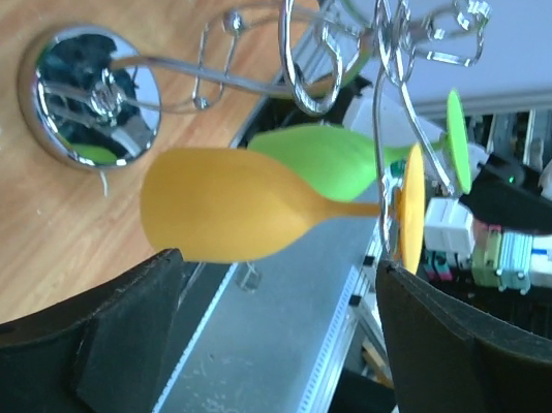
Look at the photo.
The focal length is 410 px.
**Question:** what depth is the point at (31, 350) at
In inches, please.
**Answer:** 2.4 inches

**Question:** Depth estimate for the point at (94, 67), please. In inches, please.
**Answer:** 15.5 inches

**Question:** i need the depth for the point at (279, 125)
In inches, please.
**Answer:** 25.6 inches

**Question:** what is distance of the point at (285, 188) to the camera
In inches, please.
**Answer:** 9.5 inches

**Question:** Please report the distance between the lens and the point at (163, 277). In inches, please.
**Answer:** 5.0 inches

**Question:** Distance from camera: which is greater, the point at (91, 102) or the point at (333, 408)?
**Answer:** the point at (333, 408)

